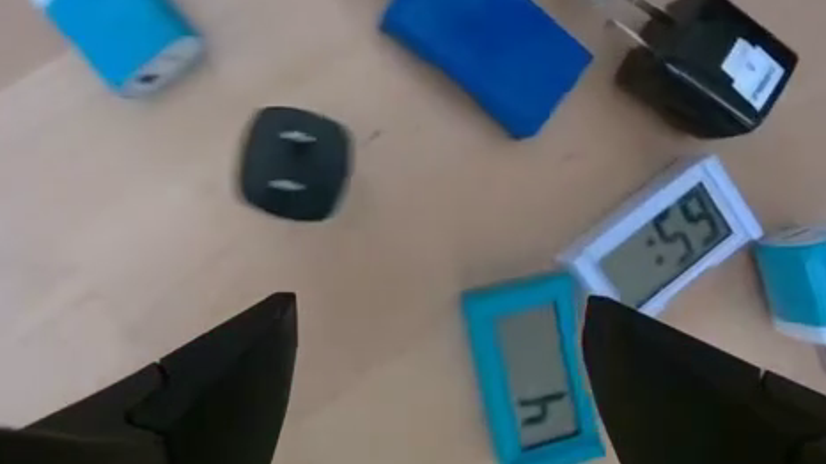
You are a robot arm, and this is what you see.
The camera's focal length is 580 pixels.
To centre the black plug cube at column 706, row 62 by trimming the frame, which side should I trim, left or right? left
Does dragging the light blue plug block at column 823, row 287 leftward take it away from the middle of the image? no
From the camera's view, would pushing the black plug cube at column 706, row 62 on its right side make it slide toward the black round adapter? yes
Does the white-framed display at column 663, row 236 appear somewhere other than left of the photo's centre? yes
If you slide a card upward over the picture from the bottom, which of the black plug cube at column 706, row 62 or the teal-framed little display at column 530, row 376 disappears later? the black plug cube
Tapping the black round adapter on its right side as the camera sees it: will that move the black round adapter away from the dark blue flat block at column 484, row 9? yes
